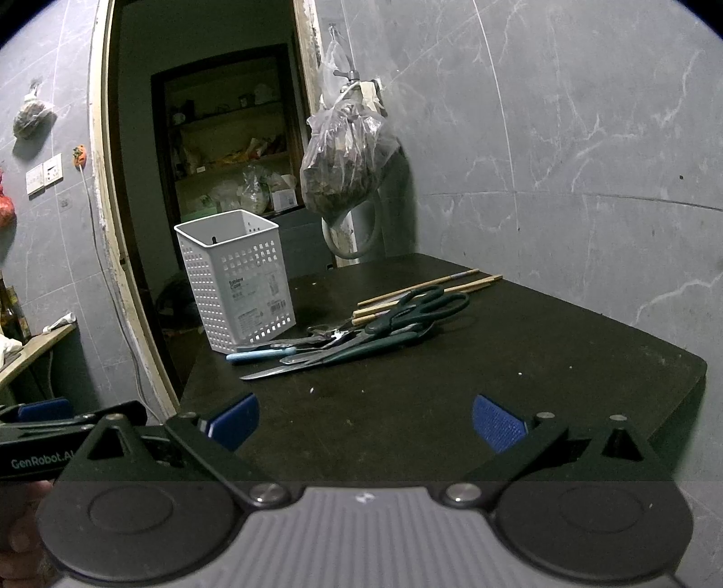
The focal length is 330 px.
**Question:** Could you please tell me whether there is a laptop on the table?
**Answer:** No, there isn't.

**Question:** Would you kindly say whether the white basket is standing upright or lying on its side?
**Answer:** The white basket is standing upright.

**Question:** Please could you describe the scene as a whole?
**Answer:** A dark table stands against a grey, marble-patterned wall, holding a white perforated basket and a pile of utensils that includes dark-handled scissors and wooden chopsticks. Plastic bags hang on the walls, and a doorway behind the table shows cluttered shelves. A gripper with blue pads is visible in the foreground.

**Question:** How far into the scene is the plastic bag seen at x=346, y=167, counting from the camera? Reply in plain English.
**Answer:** Close to 66.0 cm.

